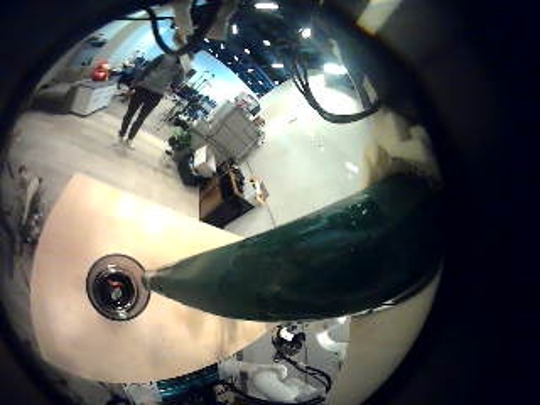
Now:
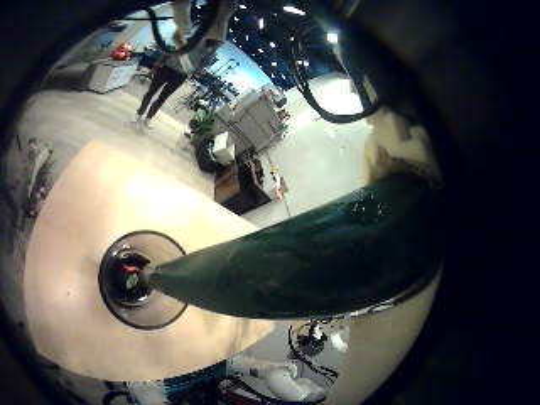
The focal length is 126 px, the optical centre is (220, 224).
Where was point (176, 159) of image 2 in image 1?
[159, 177]
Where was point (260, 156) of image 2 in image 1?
[240, 165]
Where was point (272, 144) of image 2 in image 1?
[250, 152]
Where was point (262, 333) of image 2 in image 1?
[254, 335]
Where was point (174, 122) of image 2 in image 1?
[155, 140]
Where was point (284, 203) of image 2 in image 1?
[267, 208]
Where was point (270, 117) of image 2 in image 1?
[246, 125]
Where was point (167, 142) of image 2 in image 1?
[150, 161]
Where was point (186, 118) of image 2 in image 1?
[166, 136]
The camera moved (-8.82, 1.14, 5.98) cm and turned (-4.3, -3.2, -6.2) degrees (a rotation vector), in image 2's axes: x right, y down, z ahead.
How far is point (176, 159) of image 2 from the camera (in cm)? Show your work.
In image 1: (159, 177)
Lens distortion: too large to triangulate
Depth by eye ≈ 158.2 cm
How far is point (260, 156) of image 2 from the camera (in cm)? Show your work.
In image 1: (240, 165)
Lens distortion: too large to triangulate
Depth by eye ≈ 205.9 cm
